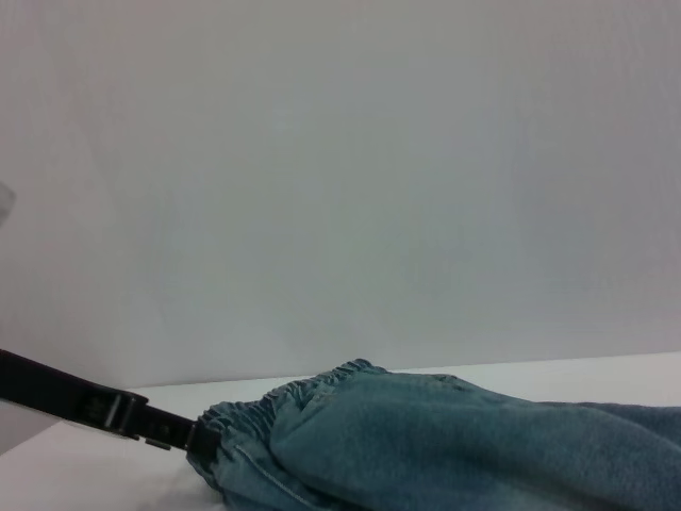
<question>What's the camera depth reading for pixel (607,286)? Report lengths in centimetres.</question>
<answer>45.4 cm</answer>
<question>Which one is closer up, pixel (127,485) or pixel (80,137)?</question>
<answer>pixel (127,485)</answer>
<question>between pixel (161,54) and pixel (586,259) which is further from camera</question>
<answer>pixel (161,54)</answer>
